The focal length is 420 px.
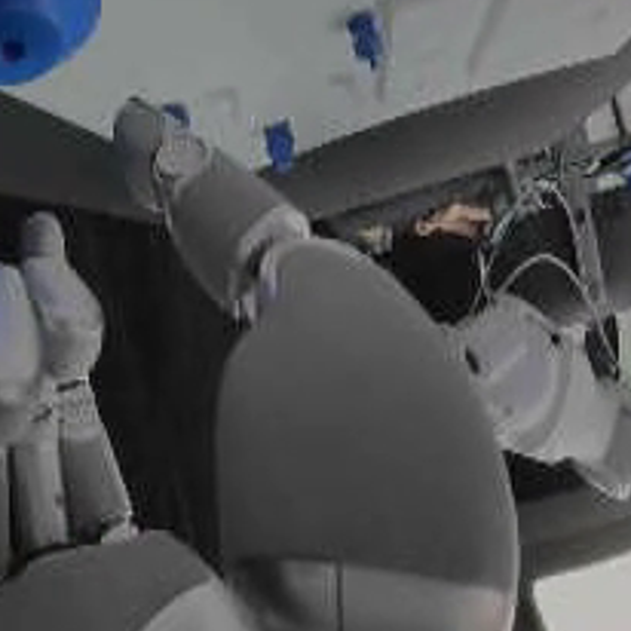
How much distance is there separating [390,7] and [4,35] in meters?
0.16

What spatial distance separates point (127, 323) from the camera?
2.699 ft

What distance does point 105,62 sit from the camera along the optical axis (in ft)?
0.48

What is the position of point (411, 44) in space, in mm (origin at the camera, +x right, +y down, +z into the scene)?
(59, -112, 211)

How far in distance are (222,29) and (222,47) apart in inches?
0.54

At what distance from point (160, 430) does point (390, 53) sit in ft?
2.76

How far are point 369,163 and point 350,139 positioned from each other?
0.367 feet

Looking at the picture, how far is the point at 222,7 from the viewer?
14.4cm

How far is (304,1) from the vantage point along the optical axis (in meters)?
0.16

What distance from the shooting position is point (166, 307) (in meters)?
1.00

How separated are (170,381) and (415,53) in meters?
0.88

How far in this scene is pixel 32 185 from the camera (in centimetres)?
24.1

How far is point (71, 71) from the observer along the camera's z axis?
14.2 centimetres

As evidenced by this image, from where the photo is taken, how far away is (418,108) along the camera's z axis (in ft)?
1.07

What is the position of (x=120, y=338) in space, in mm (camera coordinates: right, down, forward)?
(-396, 41, 788)

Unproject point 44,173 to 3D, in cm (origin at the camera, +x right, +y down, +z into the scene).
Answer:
(-18.3, -8.3, 23.6)

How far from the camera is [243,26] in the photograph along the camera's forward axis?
0.531 feet
